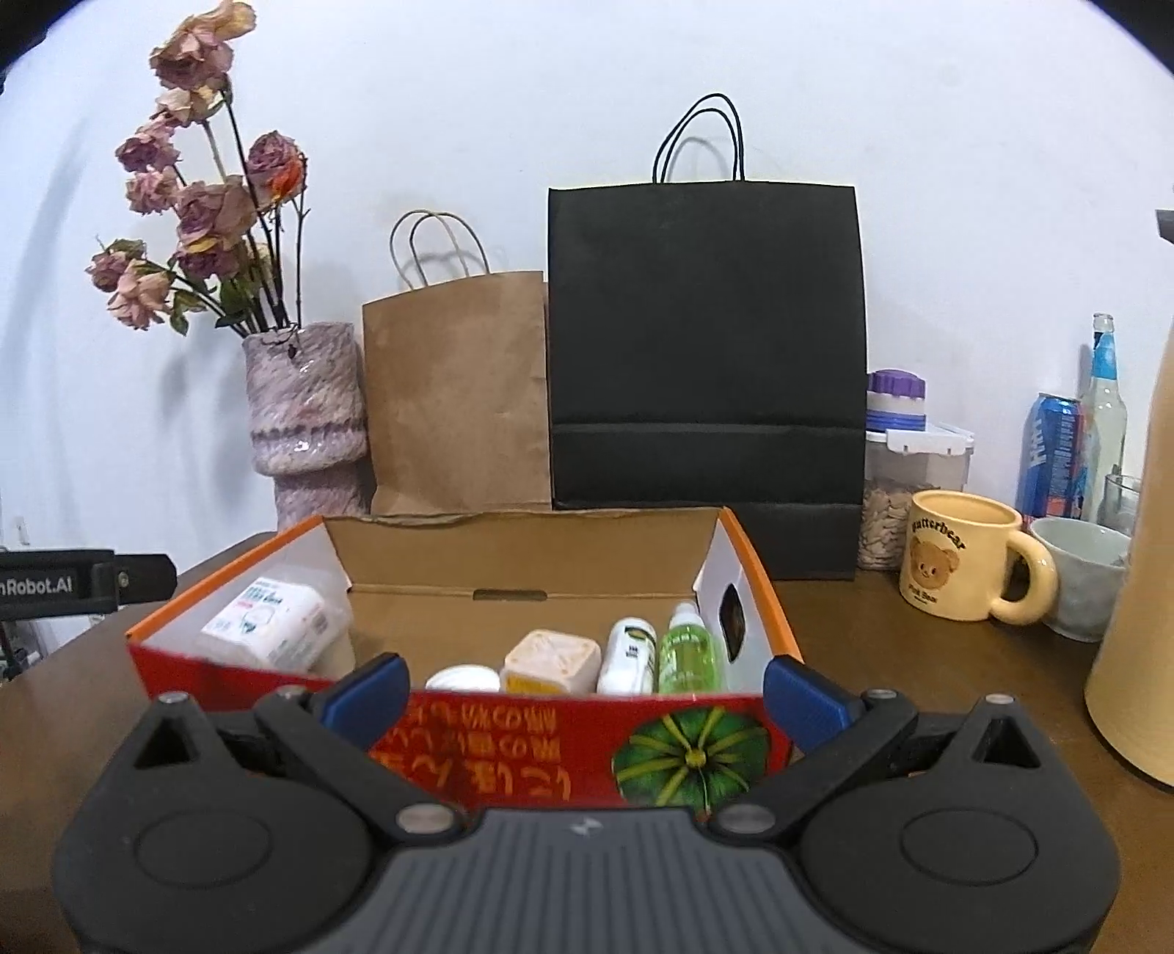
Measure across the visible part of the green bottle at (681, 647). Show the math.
Actual size ≈ 3.4 cm
Opposite edges: (658, 648), (719, 646)
Size in the image = √((719 − 658)² + (648 − 646)²) = 61 px
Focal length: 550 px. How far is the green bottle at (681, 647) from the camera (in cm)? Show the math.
Distance from the camera = focal length × actual size ÷ size in the image = 550 × 3.4 ÷ 61 = 30.7 cm
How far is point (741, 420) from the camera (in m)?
0.419
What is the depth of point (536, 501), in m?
0.508
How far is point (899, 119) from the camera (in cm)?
38.6
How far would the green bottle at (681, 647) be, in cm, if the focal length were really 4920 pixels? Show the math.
Distance from the camera = focal length × actual size ÷ size in the image = 4920 × 3.4 ÷ 61 = 274.2 cm
